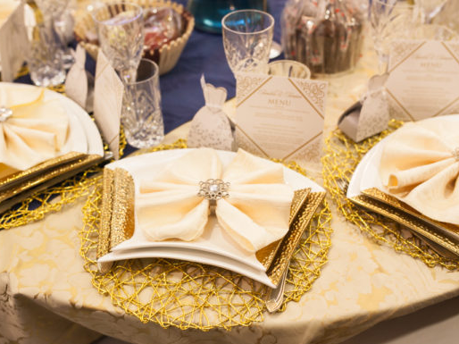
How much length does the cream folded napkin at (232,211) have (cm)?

Around 21.7 centimetres.

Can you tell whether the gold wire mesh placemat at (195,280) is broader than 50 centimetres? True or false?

False.

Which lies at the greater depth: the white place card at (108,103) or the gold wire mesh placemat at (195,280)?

The white place card.

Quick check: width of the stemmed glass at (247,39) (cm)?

Around 8.6 centimetres.

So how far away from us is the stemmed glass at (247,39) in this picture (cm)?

Around 116.7 centimetres.

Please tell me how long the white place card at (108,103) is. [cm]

Around 18.2 centimetres.

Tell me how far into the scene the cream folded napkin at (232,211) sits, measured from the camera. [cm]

Around 95.2 centimetres.

